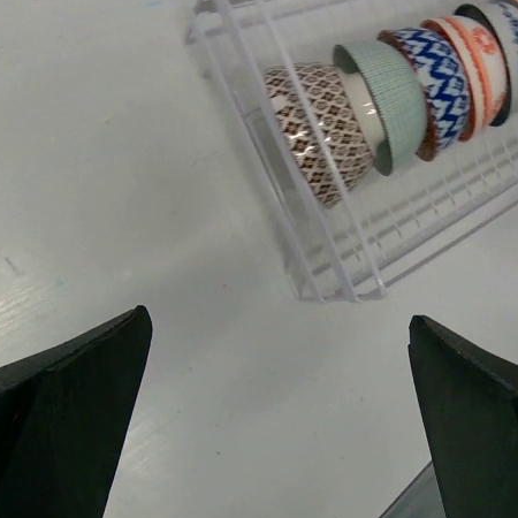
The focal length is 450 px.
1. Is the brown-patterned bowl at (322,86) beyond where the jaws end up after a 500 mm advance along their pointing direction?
No
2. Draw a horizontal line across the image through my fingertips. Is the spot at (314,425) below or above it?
Below
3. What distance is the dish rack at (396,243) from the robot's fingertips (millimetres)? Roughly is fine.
Approximately 353 mm
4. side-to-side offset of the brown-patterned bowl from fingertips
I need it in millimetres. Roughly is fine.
Right 21 mm
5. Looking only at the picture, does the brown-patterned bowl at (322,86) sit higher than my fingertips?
Yes
